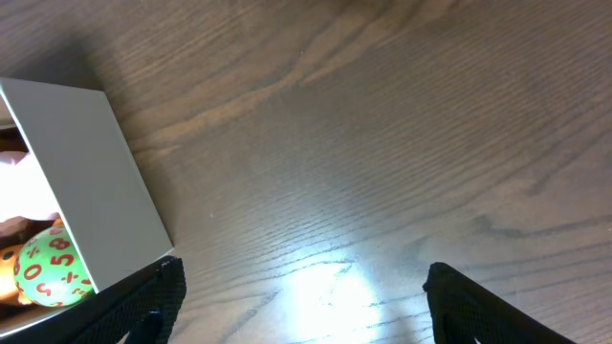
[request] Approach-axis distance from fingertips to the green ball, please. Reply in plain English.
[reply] I'd say 112 millimeters.
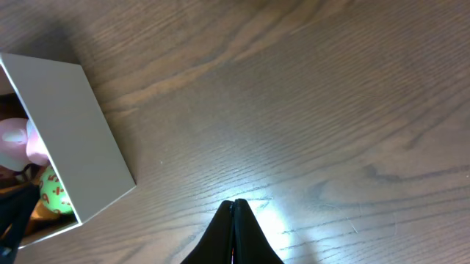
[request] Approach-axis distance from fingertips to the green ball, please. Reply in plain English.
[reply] I'd say 139 millimeters.
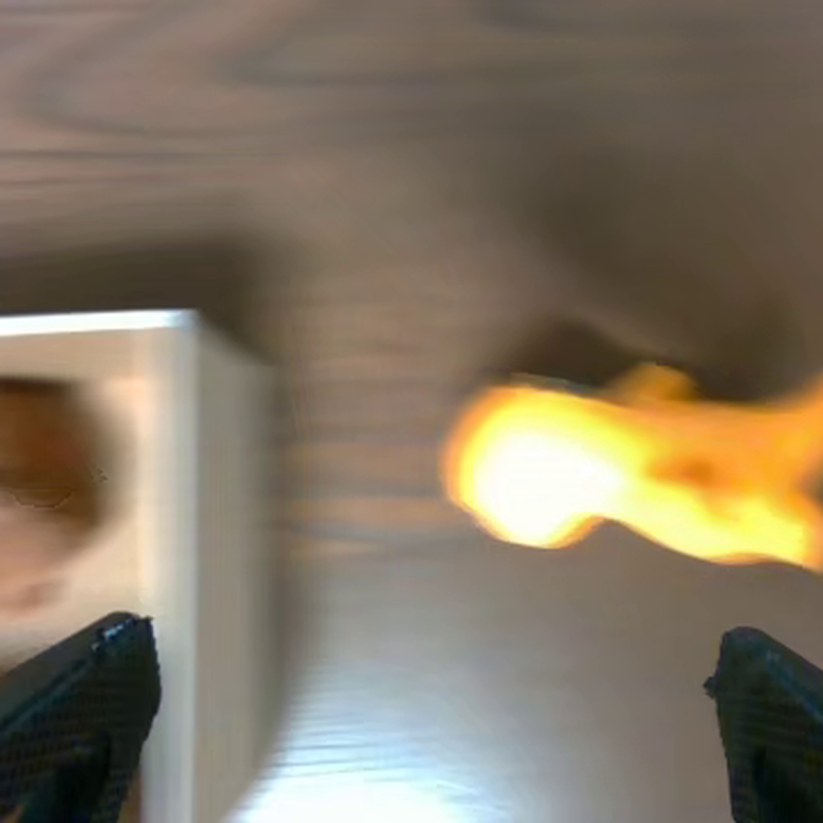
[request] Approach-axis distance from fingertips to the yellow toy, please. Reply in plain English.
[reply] I'd say 167 millimeters.
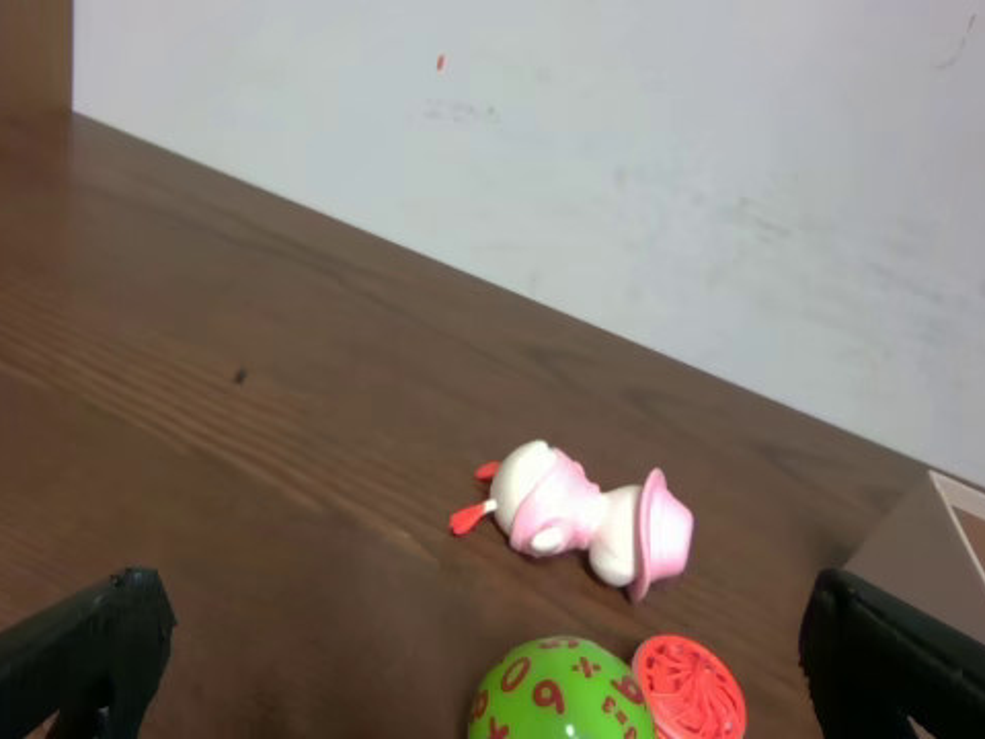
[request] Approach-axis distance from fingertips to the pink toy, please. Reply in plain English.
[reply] I'd say 197 millimeters.
